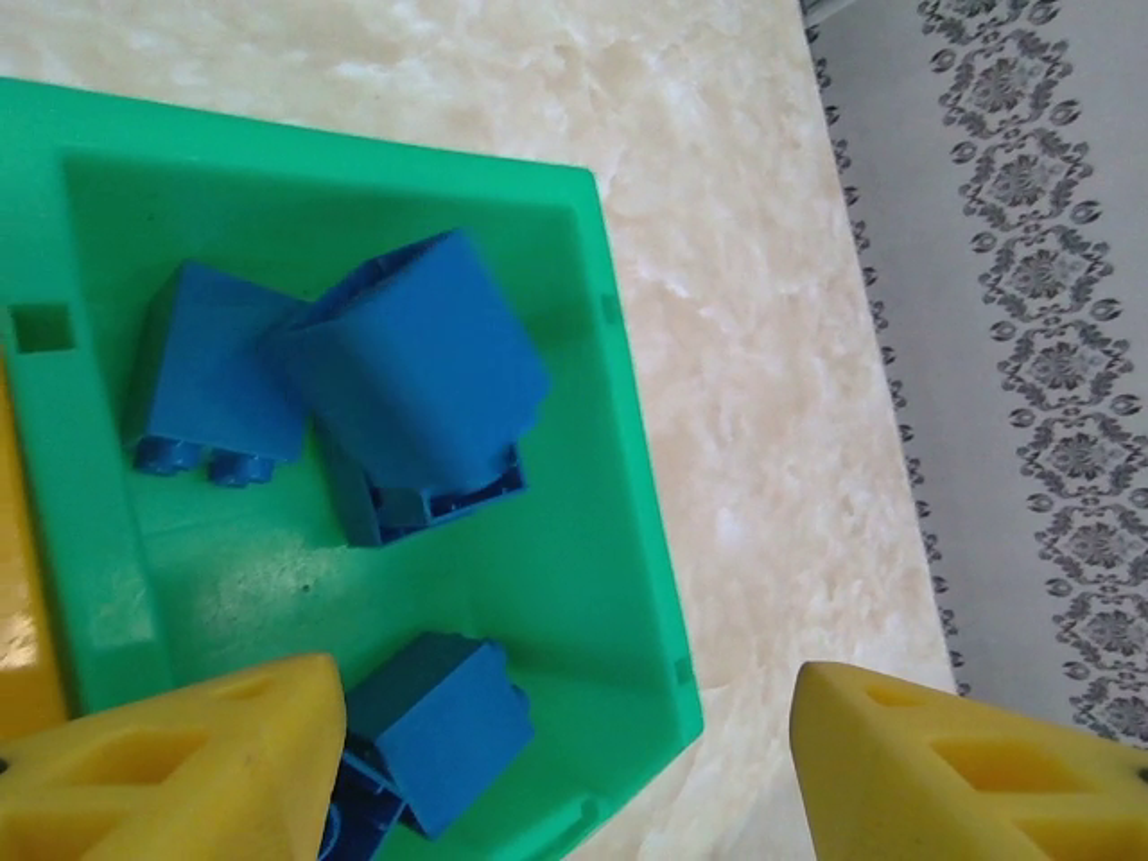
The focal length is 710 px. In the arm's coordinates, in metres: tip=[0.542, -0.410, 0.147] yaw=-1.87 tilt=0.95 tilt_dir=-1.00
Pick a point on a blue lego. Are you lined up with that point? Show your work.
Blue lego: pixel (205, 395)
Going straight down, the gripper lands at: (257, 641)
Error right in the image: about -0.028 m
Error up in the image: about 0.052 m
Image right, in the arm's axes = (cos(yaw), sin(yaw)) = (cos(-1.87), sin(-1.87)) = (-0.295, -0.956)
Image up, in the arm's axes = (-sin(yaw), cos(yaw)) = (0.956, -0.295)
Move = error right * image right + error up * image up = -0.028 * (-0.295, -0.956) + 0.052 * (0.956, -0.295) = (0.058, 0.011) m
Target = tip + move = (0.542, -0.410) + (0.058, 0.011) = (0.600, -0.399) m
Distance to move = sqrt(0.058^2 + 0.011^2) = 0.059 m
Lined up (within 0.02 m)? 0.059 >= 0.02, so no
